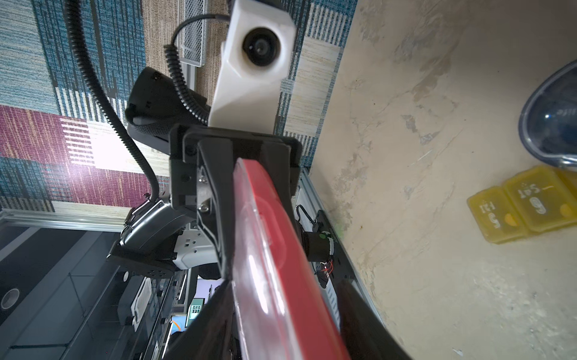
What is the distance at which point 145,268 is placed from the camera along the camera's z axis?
0.352 m

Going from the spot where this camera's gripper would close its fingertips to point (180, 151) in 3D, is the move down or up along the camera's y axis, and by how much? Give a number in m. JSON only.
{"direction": "up", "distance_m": 0.069}

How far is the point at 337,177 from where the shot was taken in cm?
49.1

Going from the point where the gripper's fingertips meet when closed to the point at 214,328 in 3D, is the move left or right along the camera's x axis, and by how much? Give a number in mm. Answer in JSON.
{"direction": "left", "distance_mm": 26}

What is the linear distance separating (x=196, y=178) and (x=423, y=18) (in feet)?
1.219

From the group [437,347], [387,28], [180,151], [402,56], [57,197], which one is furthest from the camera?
[57,197]

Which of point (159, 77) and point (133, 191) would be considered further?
point (133, 191)

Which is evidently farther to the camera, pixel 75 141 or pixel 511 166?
pixel 75 141

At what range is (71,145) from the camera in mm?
581

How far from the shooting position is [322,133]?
613 mm

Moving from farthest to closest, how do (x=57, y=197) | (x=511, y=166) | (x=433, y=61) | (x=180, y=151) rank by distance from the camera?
1. (x=57, y=197)
2. (x=433, y=61)
3. (x=511, y=166)
4. (x=180, y=151)

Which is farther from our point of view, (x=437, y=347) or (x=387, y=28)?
(x=387, y=28)

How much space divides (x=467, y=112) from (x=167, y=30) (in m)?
0.619

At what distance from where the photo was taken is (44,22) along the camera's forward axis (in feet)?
1.499

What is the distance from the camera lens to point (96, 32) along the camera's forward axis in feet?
1.575

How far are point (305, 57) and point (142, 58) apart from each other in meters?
0.425

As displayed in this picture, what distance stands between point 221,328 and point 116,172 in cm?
75.5

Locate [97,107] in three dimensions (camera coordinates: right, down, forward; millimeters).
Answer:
(-508, -179, 548)

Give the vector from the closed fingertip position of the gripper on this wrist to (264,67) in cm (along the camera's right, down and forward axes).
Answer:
(-1.3, -11.5, 3.1)

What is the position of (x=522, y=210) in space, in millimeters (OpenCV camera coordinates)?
(181, 23, 154)

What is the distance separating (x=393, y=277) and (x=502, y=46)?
0.278 metres

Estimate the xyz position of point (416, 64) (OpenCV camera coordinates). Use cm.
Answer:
(19.3, -15.5, 29.7)

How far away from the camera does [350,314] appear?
3.02 inches

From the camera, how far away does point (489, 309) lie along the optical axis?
0.186 metres

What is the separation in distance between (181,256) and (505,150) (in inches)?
18.32

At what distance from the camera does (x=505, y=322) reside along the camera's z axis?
0.574ft

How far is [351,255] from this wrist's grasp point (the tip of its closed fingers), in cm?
34.5
